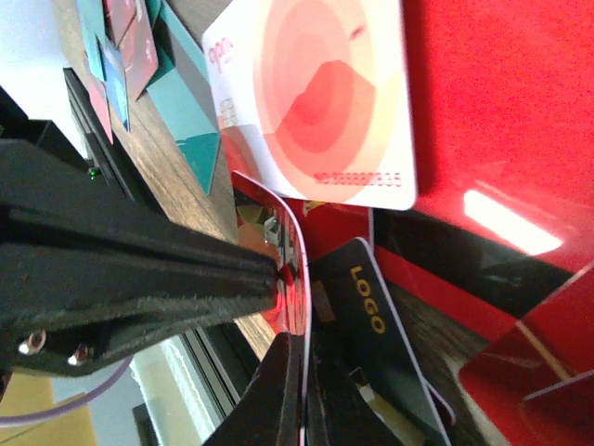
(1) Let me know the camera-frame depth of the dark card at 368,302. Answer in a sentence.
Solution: Measured from the camera, the dark card at 368,302 is 0.081 m away.
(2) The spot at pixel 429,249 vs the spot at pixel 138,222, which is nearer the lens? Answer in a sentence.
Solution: Between the spot at pixel 138,222 and the spot at pixel 429,249, the nearer to the camera turns out to be the spot at pixel 429,249.
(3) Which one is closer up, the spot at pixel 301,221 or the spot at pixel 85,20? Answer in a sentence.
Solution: The spot at pixel 301,221 and the spot at pixel 85,20 differ in depth, and the closer of them is the spot at pixel 301,221.
